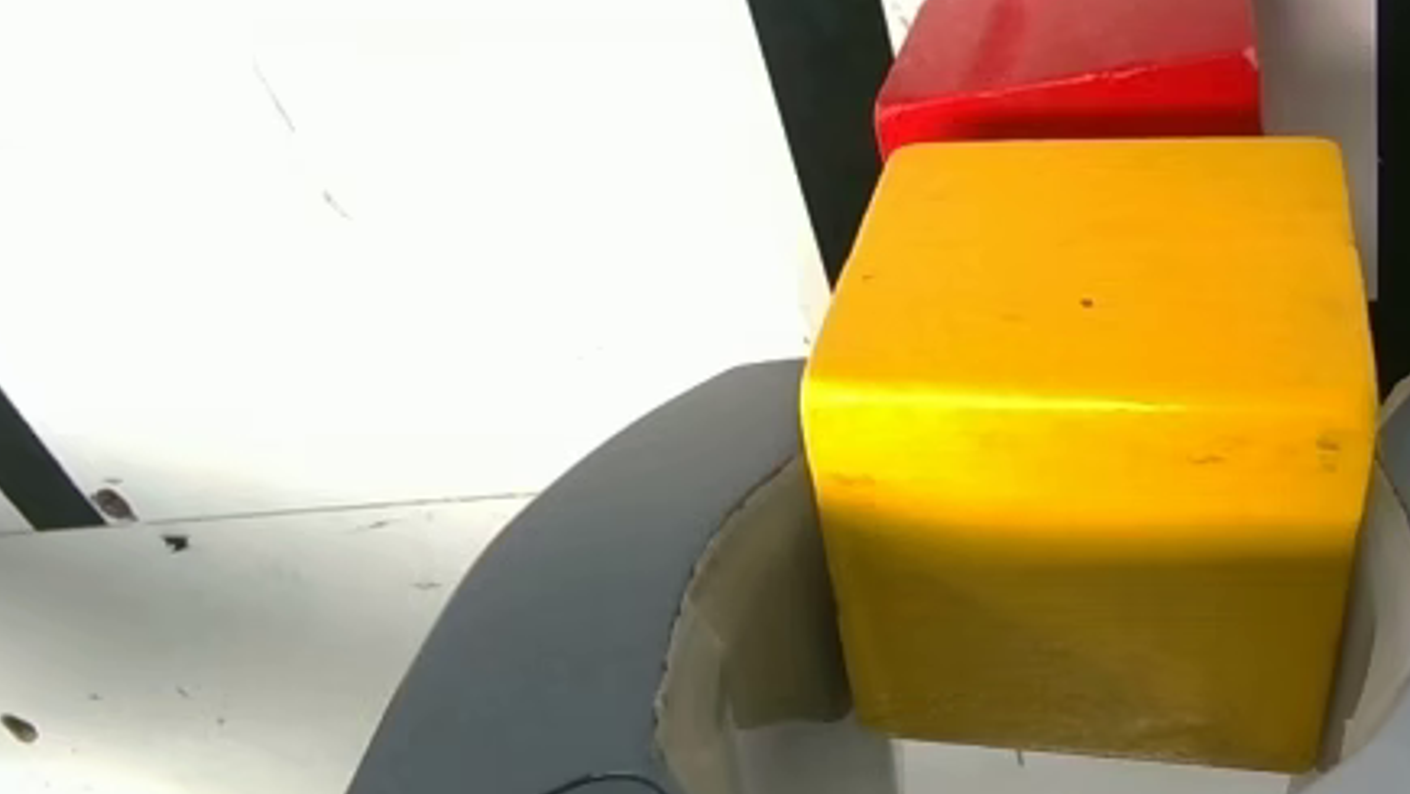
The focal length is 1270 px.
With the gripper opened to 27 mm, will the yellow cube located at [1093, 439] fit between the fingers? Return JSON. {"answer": false}
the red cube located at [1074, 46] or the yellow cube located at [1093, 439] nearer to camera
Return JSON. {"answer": "yellow cube"}
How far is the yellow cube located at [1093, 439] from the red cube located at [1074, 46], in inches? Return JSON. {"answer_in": 2.5}
